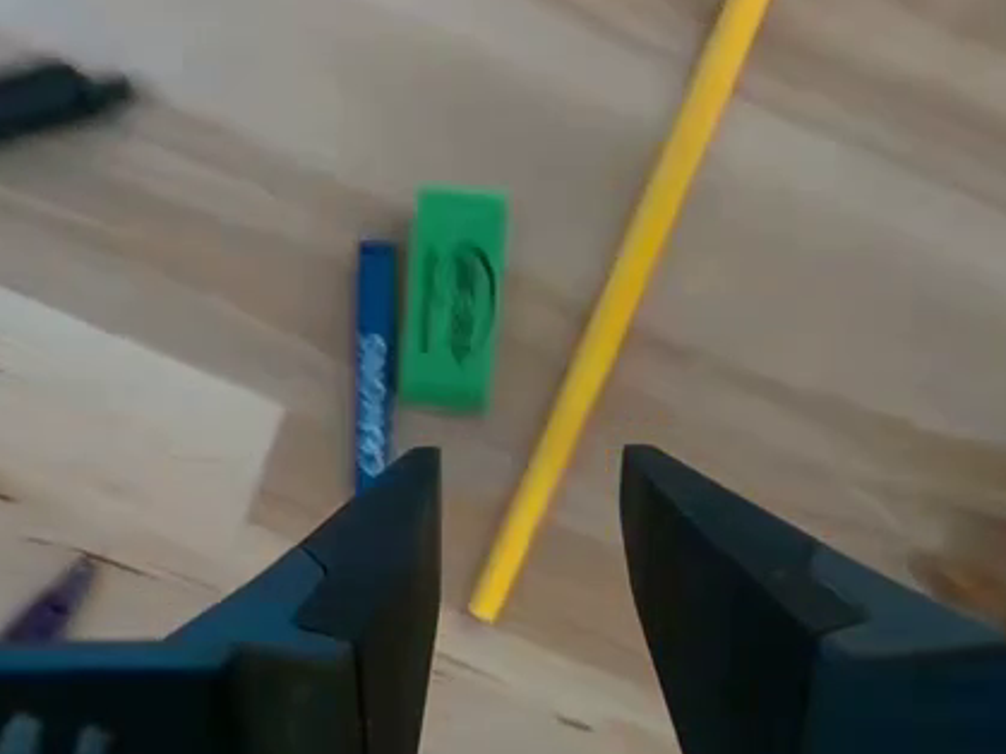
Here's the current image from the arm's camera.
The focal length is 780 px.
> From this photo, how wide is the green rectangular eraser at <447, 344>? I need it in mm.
20mm
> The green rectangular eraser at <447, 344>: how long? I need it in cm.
4.7cm
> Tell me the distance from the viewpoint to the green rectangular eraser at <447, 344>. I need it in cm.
16.8cm
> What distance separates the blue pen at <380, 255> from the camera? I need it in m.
0.165m
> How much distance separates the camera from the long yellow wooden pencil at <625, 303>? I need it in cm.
17.1cm
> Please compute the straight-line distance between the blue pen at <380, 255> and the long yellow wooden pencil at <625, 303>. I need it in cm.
5.4cm
